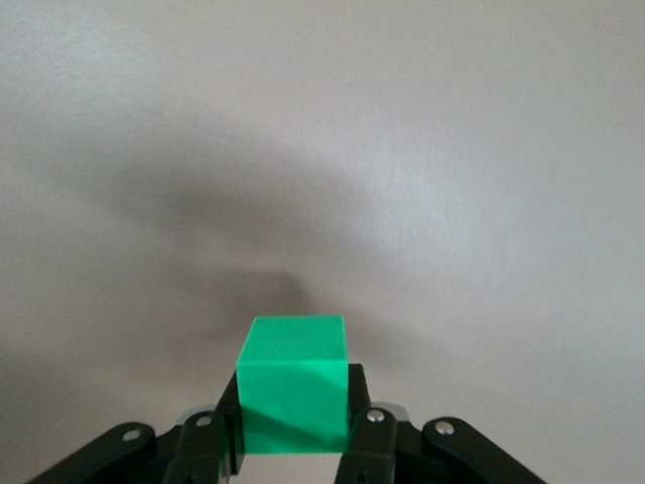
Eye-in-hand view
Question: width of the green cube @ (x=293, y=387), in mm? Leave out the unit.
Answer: 35

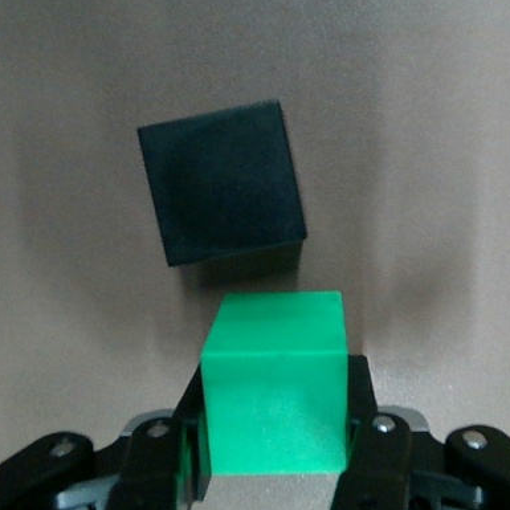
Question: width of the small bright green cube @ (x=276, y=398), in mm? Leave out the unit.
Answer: 34

